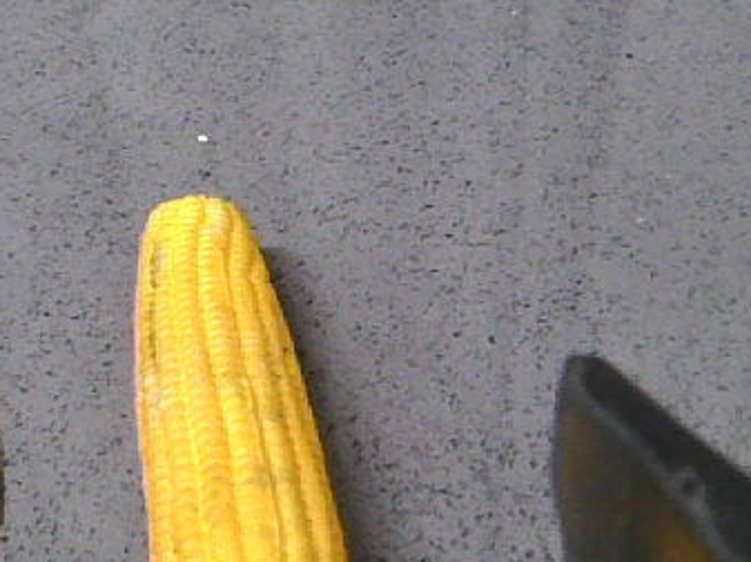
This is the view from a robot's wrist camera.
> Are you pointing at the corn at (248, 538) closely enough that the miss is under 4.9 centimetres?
No
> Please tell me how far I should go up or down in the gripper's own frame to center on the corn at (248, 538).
Down 0.114 metres
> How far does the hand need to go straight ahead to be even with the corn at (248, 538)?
0.117 metres
